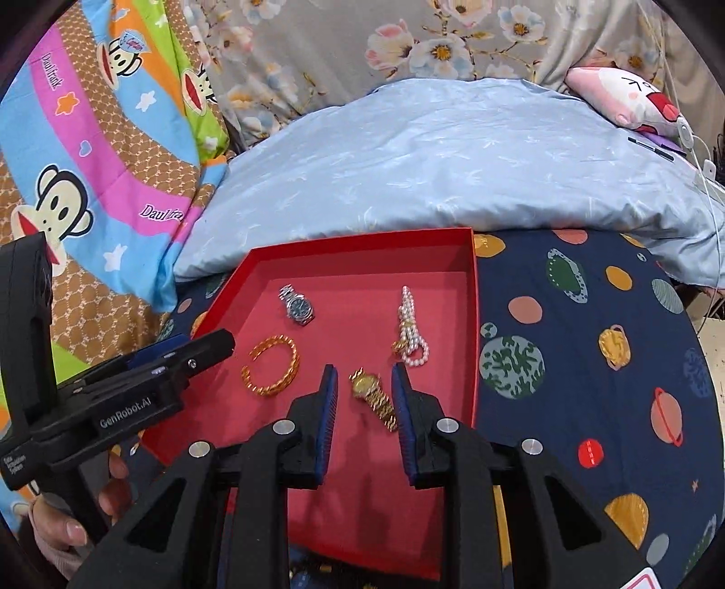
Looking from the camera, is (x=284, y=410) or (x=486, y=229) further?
(x=486, y=229)

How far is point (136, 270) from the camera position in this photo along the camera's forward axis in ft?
1.142

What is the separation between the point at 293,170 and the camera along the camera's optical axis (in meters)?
0.484

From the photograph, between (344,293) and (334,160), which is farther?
(334,160)

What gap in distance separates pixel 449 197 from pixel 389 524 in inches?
11.97

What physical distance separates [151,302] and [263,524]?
0.426 m

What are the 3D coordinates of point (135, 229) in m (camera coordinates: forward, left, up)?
(0.399, 0.446, 0.148)

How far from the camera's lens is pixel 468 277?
0.794ft

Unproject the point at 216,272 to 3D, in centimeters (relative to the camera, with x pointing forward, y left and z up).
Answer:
(36.9, 21.6, 4.8)

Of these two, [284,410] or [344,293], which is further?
[344,293]

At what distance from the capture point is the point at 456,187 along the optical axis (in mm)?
295

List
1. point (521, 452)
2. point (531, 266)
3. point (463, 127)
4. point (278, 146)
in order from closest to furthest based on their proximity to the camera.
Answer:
point (521, 452) → point (531, 266) → point (463, 127) → point (278, 146)

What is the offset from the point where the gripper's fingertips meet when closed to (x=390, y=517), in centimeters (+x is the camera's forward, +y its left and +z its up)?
(0.6, -1.5, -9.3)

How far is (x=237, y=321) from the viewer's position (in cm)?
28.3

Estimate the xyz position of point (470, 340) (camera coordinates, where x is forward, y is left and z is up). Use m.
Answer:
(0.196, -0.078, -0.026)

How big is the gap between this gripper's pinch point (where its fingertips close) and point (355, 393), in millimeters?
73

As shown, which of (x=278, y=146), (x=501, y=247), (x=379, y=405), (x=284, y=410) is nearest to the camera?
(x=379, y=405)

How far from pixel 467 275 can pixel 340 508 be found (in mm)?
217

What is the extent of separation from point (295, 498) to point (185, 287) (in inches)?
15.68

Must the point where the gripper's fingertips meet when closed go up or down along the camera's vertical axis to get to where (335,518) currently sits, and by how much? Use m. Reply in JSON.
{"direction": "down", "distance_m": 0.101}

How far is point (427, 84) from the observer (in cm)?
70.4

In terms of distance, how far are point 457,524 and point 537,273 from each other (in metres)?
0.244

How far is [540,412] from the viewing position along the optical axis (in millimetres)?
150

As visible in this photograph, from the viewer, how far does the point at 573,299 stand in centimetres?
19.6

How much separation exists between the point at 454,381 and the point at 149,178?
0.697 meters

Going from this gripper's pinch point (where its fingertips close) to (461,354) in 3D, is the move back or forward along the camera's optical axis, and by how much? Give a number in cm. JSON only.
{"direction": "forward", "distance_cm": 7.0}

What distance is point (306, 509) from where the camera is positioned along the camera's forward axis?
5.88 inches
